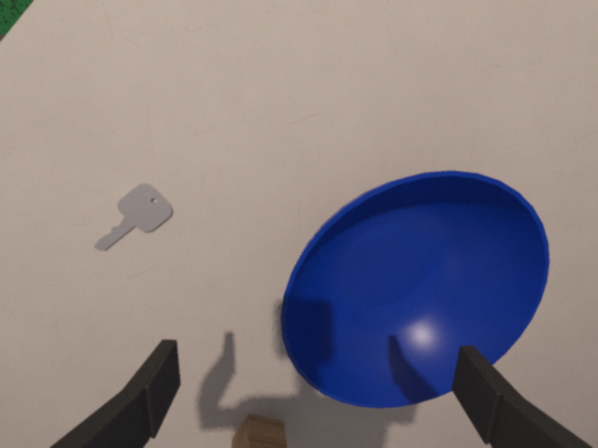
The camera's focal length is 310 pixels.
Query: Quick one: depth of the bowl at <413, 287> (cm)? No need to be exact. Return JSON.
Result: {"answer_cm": 26}
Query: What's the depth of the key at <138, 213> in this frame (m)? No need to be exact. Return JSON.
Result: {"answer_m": 0.20}
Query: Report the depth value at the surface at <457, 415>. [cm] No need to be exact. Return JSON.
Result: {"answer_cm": 34}
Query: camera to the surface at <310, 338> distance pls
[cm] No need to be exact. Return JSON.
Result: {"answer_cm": 22}
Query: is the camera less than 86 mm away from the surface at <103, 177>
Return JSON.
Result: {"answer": false}
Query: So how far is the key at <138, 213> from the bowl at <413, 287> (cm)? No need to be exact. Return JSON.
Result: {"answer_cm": 22}
